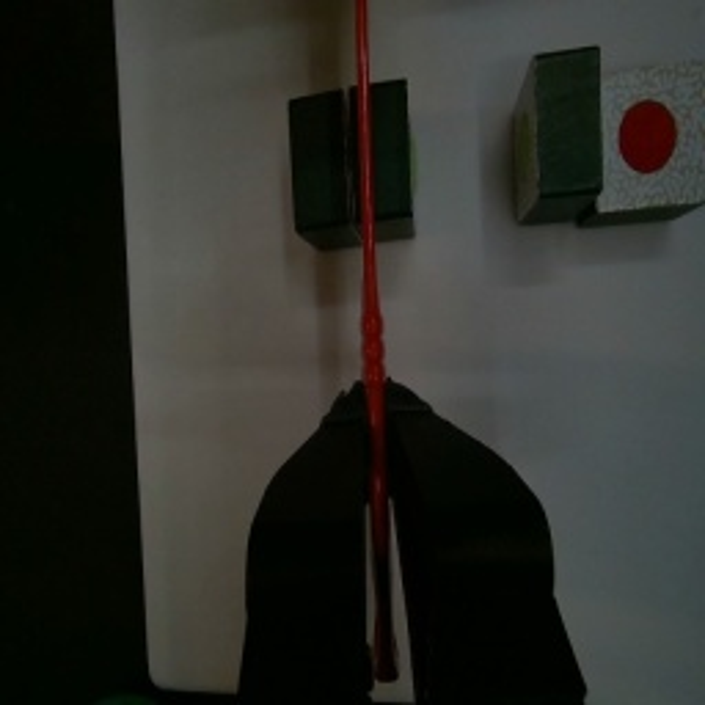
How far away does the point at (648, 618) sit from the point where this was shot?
Around 172 mm.
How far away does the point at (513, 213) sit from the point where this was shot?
Around 177 mm.
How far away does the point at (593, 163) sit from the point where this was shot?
Around 136 mm.
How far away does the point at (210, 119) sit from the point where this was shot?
Around 198 mm.
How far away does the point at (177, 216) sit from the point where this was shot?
Around 202 mm.
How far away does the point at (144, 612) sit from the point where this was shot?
Around 209 mm.
